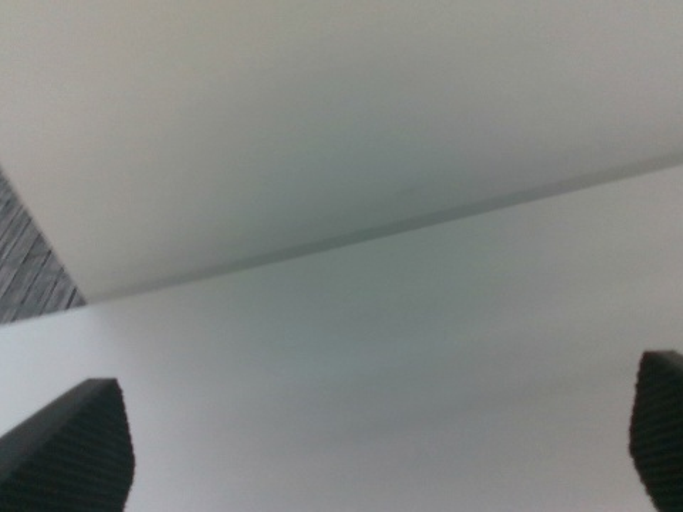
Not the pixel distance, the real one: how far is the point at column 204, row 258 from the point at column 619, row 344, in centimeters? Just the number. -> 38
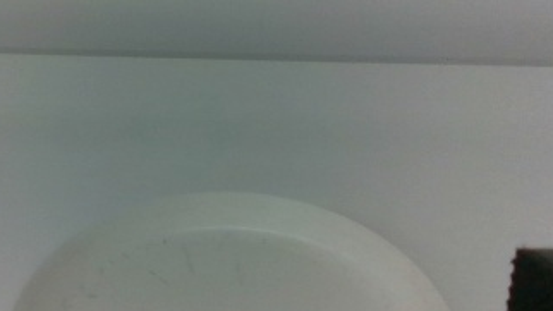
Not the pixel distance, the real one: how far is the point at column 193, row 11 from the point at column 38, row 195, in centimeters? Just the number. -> 26
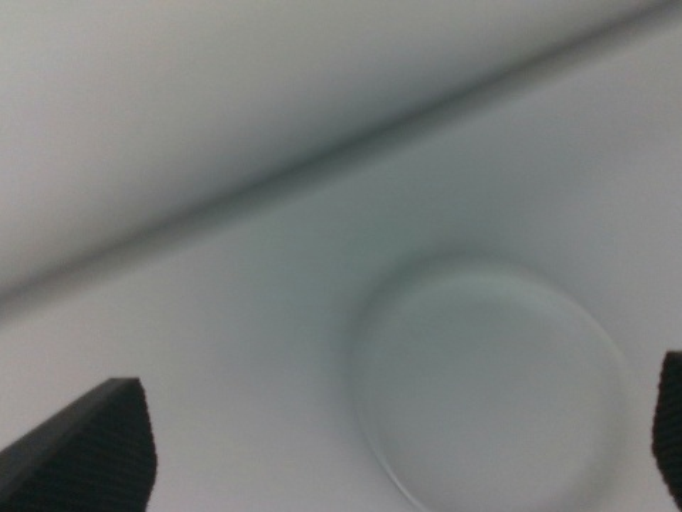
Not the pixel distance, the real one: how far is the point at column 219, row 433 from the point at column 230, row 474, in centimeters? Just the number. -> 3
